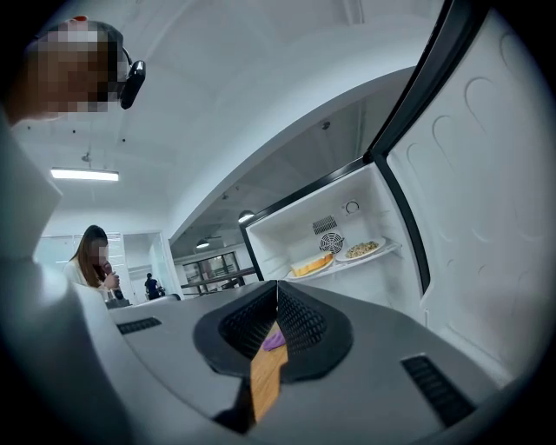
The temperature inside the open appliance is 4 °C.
How far does the camera sit from the spot at pixel (362, 249)? Tell me briefly. I'd estimate 1.0 feet.
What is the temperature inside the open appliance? The temperature inside it is 4 °C.
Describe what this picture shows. A wide-angle view from a gripper shows its dark jaws in front of an open white fridge with two plates of food on a shelf, with people in a bright room to the left.
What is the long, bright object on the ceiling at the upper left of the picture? It is a ceiling light.
Estimate, in the real 3D scene, the distance from the sandwich at pixel (312, 264) to the spot at pixel (362, 249). Tell me briefly. Looks like 0.5 feet.
how far away is the spot at pixel (294, 213) from the camera in this shot
Tell me briefly. The spot at pixel (294, 213) sits about 1.3 feet away.
Depth-wise, which is further back, the spot at pixel (203, 179) or the sandwich at pixel (312, 264)? Tell me briefly. the spot at pixel (203, 179)
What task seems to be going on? Handling food at a fridge
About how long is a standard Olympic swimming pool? A standard Olympic swimming pool is 50 metres long.
